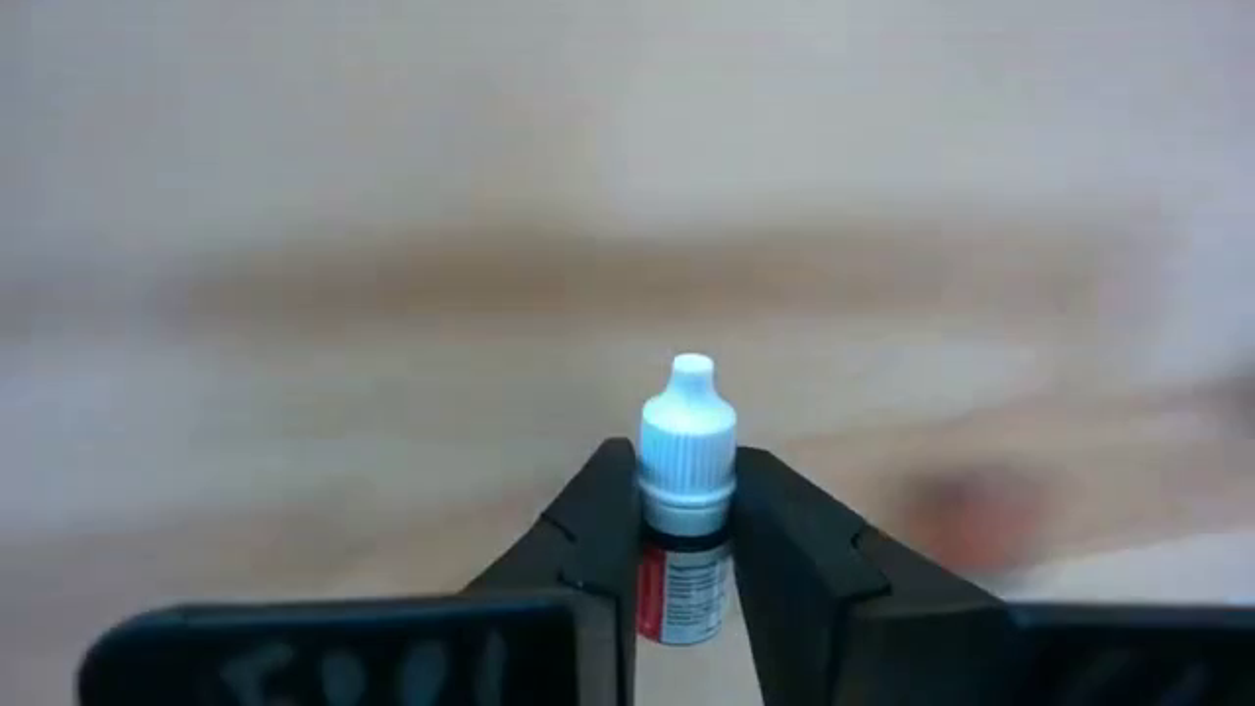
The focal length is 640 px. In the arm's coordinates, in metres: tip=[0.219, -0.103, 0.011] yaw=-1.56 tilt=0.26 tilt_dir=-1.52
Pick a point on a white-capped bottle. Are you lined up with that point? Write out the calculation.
White-capped bottle: pixel (687, 461)
Spot straight below the gripper: (665, 433)
Error right in the image ≈ -0.009 m (measured in the arm's xy plane; from this camera angle, the point appears right of the landing spot)
Error up in the image ≈ 0.014 m (measured in the arm's xy plane; from this camera angle, the point appears below the landing spot)
Image right, in the arm's axes = (cos(yaw), sin(yaw)) = (cos(-1.56), sin(-1.56)) = (0.011, -1.000)
Image up, in the arm's axes = (-sin(yaw), cos(yaw)) = (1.000, 0.011)
Move = error right × image right + error up × image up = -0.009 × (0.011, -1.000) + 0.014 × (1.000, 0.011) = (0.014, 0.009) m
Target = tip + move = (0.219, -0.103) + (0.014, 0.009) = (0.233, -0.094) m
Distance to move = √(0.014² + 0.009²) = 0.017 m
Lined up (within 0.02 m)? 0.017 < 0.02, so yes
